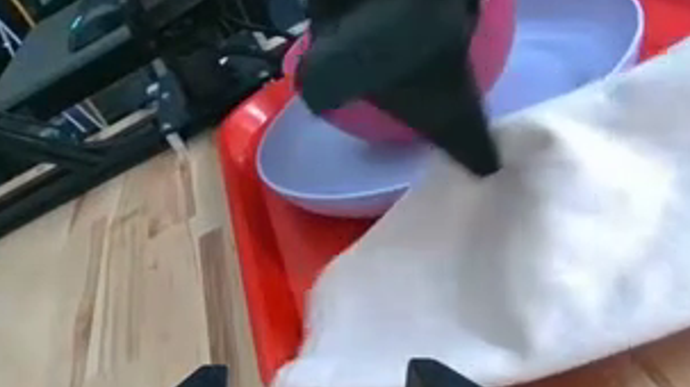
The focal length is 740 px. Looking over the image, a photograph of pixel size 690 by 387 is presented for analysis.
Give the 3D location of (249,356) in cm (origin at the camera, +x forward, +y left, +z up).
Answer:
(39.3, 5.2, -8.9)

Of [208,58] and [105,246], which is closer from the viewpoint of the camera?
[105,246]

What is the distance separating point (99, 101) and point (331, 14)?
880 millimetres

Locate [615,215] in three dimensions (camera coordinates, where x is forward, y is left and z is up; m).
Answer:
(0.319, -0.109, -0.010)

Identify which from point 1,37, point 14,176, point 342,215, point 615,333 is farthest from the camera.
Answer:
point 1,37

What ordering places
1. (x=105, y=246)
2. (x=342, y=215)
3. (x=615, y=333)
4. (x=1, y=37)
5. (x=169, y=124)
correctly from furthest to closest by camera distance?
(x=1, y=37) > (x=169, y=124) > (x=105, y=246) > (x=342, y=215) > (x=615, y=333)

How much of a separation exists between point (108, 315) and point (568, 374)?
32.1 centimetres

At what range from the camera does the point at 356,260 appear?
1.225 ft

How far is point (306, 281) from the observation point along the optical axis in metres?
0.43

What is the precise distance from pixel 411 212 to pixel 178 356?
0.536 feet

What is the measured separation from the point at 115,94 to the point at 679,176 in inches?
34.61

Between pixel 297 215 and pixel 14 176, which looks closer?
pixel 297 215

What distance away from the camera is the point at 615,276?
302mm

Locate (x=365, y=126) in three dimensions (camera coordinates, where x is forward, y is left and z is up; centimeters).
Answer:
(45.8, -1.1, 4.0)

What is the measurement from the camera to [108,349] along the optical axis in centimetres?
45.7

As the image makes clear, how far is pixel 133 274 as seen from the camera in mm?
534

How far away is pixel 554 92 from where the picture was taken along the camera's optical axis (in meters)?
0.48

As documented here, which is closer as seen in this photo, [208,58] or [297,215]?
[297,215]

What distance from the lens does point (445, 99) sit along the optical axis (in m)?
0.32

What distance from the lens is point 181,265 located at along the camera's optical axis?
513mm

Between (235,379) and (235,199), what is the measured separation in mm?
166

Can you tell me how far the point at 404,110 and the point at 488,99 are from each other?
0.631 ft

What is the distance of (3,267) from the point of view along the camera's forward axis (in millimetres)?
657
